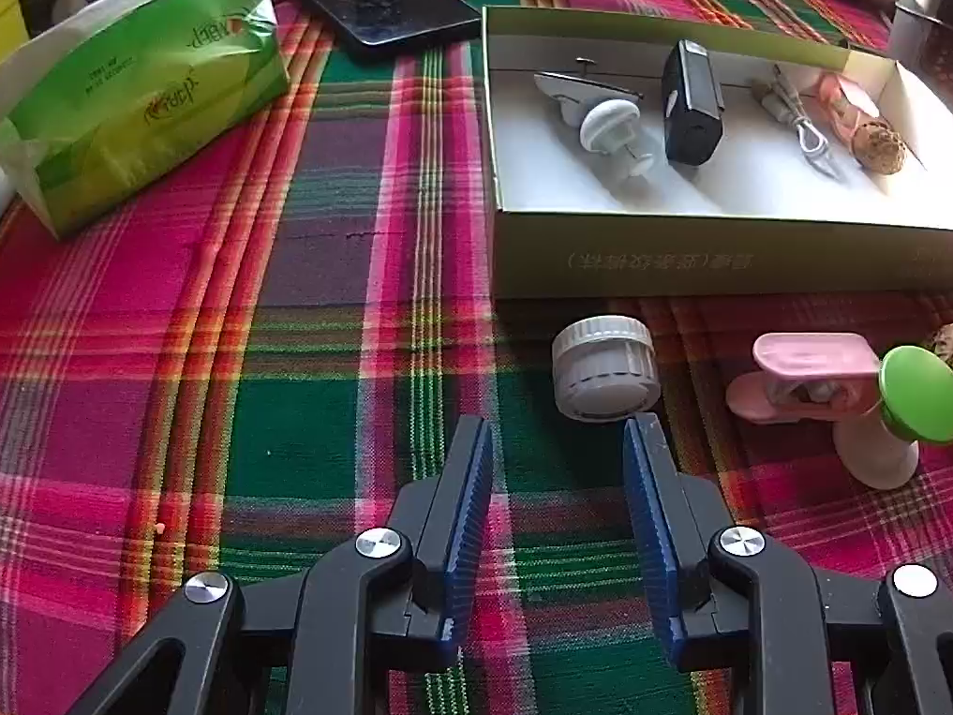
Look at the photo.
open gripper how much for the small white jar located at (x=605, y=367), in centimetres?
2.6 centimetres
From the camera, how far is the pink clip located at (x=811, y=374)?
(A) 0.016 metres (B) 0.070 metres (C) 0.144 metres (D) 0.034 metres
(C) 0.144 metres
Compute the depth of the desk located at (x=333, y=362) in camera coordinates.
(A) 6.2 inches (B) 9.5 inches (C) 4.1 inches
(A) 6.2 inches
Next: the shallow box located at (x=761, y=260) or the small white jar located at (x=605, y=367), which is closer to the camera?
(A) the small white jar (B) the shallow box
(A) the small white jar
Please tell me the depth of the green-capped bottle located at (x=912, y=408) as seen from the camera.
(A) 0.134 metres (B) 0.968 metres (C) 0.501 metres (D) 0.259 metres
(A) 0.134 metres
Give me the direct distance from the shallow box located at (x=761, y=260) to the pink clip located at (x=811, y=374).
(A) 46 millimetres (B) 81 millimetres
(A) 46 millimetres
